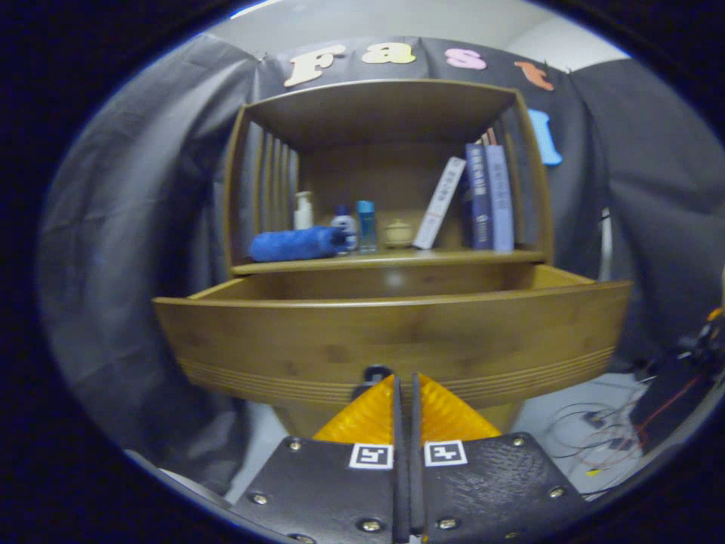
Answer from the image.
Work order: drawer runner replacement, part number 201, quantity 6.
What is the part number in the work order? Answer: The part number is 201.
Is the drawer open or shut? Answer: The drawer is open.
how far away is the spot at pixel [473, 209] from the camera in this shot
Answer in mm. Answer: 462
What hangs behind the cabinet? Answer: Dark fabric hangs behind the cabinet.
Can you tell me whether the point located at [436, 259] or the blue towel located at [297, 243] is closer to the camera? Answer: point located at [436, 259]
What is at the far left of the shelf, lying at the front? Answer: It is a rolled-up blue cloth that looks like a towel.
